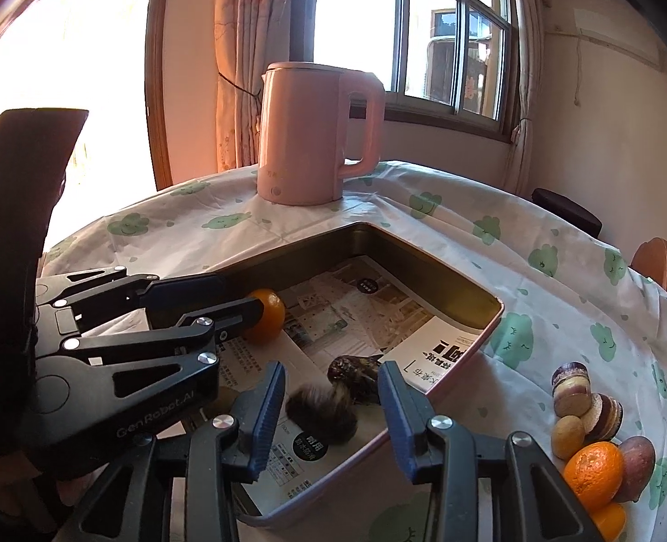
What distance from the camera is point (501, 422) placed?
13.7 centimetres

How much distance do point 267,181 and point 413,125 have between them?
47.98 inches

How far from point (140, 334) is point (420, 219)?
0.350 m

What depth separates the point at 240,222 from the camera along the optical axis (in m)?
0.343

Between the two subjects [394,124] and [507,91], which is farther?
[507,91]

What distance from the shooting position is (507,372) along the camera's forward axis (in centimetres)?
17.0

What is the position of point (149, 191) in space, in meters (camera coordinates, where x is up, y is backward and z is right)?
(0.324, -0.882, -0.706)

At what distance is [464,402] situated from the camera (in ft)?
0.498

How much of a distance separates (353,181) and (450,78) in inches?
62.22

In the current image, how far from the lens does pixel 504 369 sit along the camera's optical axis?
0.172 metres

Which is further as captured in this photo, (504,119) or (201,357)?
(504,119)

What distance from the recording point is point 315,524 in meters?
0.091

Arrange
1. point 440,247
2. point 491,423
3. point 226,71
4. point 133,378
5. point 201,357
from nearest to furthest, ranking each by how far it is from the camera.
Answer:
point 133,378 < point 201,357 < point 491,423 < point 440,247 < point 226,71

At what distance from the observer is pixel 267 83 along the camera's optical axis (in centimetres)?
33.2

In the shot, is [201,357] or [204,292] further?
[204,292]

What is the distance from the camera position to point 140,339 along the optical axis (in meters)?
0.085

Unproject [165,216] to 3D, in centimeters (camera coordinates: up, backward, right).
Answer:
(8.3, -34.4, -23.9)

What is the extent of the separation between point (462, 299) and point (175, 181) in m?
1.061

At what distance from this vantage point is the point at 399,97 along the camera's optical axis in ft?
4.015

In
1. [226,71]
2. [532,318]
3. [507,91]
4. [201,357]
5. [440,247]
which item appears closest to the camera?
[201,357]

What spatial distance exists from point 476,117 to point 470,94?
0.552ft

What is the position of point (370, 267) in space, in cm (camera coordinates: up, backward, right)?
(0.4, -26.1, 3.5)

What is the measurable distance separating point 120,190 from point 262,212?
2.846 feet
